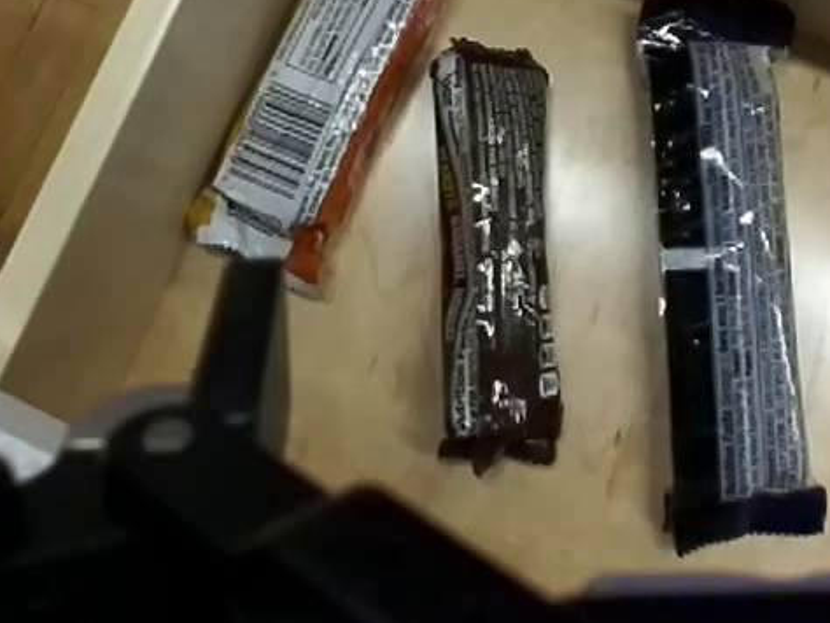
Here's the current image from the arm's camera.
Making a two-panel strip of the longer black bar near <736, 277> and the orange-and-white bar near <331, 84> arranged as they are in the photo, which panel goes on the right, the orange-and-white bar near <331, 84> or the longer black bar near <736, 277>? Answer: The longer black bar.
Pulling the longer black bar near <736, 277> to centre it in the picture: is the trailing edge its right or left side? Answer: Right.
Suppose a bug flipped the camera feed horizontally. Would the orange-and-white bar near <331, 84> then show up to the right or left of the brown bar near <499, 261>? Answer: Right.
